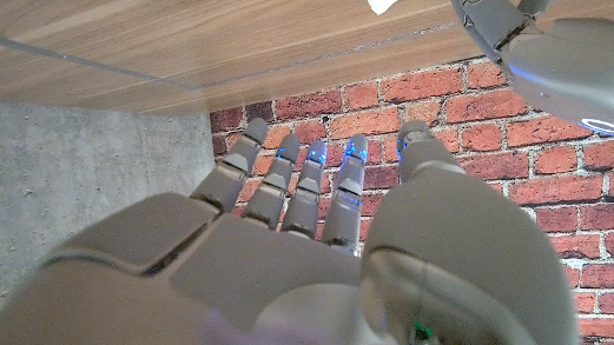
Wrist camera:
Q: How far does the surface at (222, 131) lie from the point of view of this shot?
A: 0.836 m.
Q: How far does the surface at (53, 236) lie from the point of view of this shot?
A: 0.507 m.
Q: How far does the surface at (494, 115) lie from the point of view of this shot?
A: 0.606 m.
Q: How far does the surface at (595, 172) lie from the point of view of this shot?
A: 0.568 m.
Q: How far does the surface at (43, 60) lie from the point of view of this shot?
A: 0.329 m.
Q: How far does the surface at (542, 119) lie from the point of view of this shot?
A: 0.580 m.
